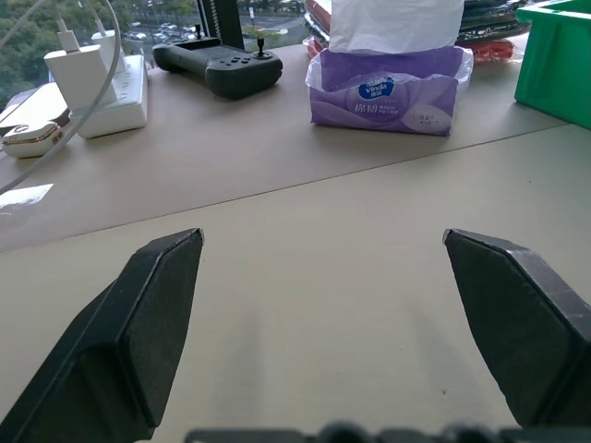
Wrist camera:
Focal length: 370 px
depth of the spot at <23, 173>
Use mm. Number only. 307
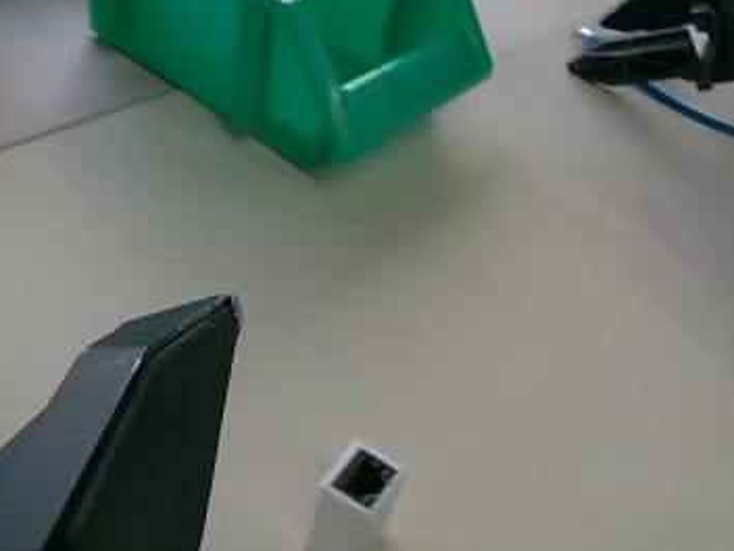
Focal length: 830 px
depth of the spot at <397, 168>
Use mm. Number only. 385
